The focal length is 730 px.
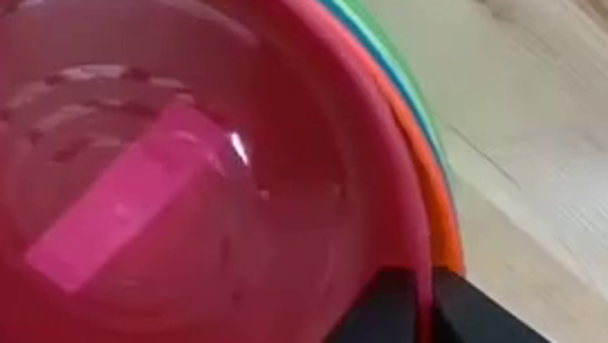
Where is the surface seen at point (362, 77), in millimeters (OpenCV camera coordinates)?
(9, -14, 108)

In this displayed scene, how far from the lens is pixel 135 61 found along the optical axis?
0.13 metres

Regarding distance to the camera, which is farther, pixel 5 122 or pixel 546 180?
pixel 546 180

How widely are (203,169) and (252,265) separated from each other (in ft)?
0.06

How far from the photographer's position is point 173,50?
125 millimetres

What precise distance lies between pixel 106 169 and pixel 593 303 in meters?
0.11

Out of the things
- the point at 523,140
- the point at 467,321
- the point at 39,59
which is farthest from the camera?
the point at 523,140

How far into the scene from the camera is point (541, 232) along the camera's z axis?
0.16 m

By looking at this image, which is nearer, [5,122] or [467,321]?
[467,321]

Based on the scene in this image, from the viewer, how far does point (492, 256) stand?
16.8cm

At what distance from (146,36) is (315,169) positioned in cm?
3.6

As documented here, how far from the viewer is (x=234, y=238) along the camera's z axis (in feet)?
0.43

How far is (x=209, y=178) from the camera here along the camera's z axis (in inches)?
5.08

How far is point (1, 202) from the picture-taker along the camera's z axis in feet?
0.44

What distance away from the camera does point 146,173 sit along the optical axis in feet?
0.43

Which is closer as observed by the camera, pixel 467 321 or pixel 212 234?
pixel 467 321

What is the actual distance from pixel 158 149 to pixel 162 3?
25 mm

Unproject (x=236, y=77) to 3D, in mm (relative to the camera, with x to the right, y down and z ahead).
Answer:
(-11, -16, 125)

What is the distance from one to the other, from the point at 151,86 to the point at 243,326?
4.5 cm

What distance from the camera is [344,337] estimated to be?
8.0 cm

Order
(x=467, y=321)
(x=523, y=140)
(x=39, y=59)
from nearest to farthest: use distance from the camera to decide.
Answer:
(x=467, y=321)
(x=39, y=59)
(x=523, y=140)

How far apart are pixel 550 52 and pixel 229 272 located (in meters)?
0.08

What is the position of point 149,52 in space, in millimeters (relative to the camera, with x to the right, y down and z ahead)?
(-26, -20, 126)
